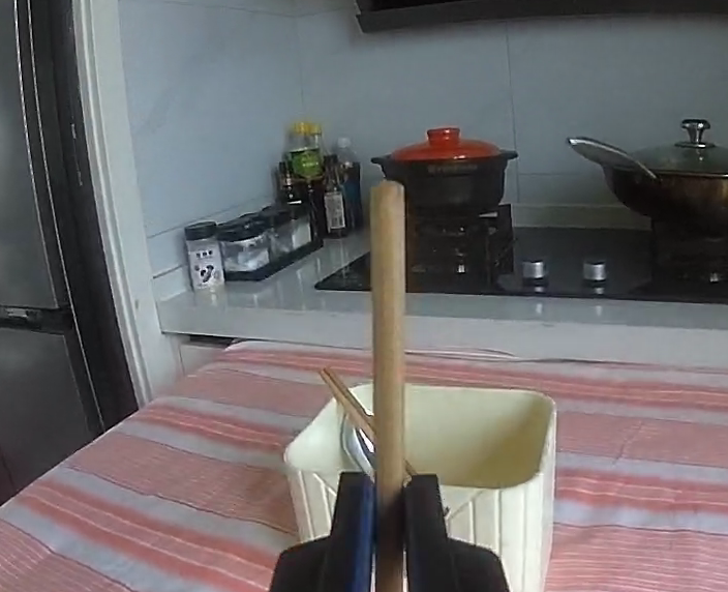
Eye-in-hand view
The camera sees the spot at (58,112) at a depth of 89.3 cm.
Straight-line distance, the spot at (157,317) to the spot at (46,156): 33.0 cm.
From the look of it, the spot at (413,114) is 134.6 cm from the camera.
Seen from the camera, the spot at (503,86) lies at a depth of 125.3 cm.
As the crow flies, the spot at (211,163) to the spot at (327,37) is 45.8 cm.
